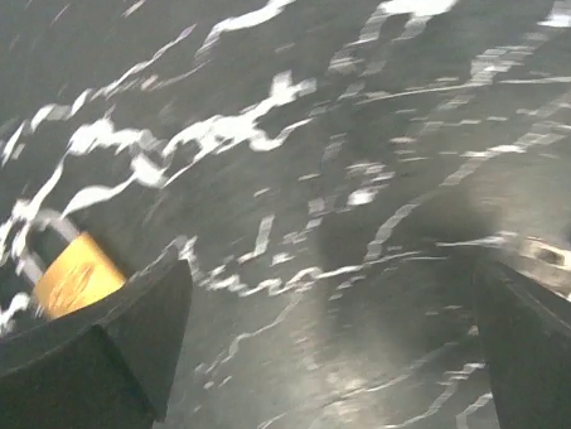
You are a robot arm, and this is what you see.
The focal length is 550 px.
Prompt: If a divider were set up midway between the key at pixel x=555, y=258 and the small brass padlock at pixel x=74, y=274, which compartment would the small brass padlock at pixel x=74, y=274 end up in, from the camera's view: left or right?
[1] left
[2] right
Response: 1

Prompt: Would shoving the small brass padlock at pixel x=74, y=274 rightward bring it closer to the middle of the picture?
[1] no
[2] yes
Response: 2

